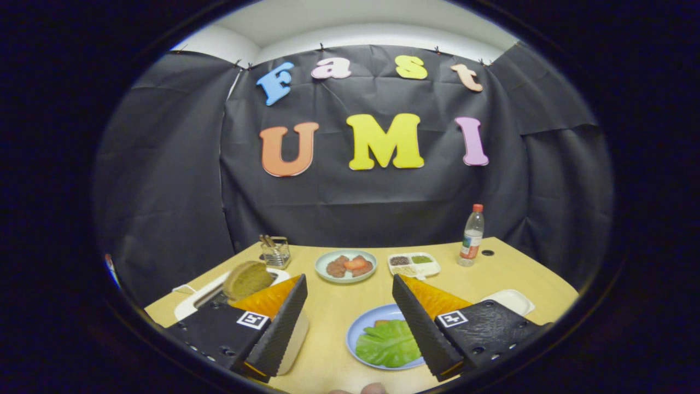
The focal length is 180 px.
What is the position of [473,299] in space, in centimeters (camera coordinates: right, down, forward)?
(29.8, 28.3, 29.1)

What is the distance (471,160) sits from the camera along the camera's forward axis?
737mm

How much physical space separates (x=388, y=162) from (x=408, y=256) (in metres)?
0.493

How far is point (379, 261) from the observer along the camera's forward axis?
59.7 cm

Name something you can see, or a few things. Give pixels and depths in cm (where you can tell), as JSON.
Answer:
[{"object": "red cap", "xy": [478, 209], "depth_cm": 44.0}, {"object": "white toaster", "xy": [191, 303]}, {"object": "blue plate", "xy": [355, 328], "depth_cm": 24.4}, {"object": "white tray", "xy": [511, 301]}]

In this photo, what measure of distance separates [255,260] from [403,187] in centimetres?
74.4

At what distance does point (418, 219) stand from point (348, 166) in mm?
446

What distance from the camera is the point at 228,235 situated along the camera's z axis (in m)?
0.806

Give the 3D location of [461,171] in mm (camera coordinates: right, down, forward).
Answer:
(533, -166, 752)

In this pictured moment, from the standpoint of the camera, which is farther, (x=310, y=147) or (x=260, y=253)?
(x=310, y=147)

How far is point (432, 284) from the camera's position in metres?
0.412

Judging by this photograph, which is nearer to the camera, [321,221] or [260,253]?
[260,253]

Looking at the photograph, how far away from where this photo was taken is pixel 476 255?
0.454 m

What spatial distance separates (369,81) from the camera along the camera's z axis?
73.9cm

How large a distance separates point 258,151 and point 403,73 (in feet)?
3.124

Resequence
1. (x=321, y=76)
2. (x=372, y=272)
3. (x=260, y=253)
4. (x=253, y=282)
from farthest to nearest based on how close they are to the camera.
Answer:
(x=321, y=76) → (x=260, y=253) → (x=372, y=272) → (x=253, y=282)

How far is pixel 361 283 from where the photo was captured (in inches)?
18.07

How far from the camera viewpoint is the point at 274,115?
2.568ft
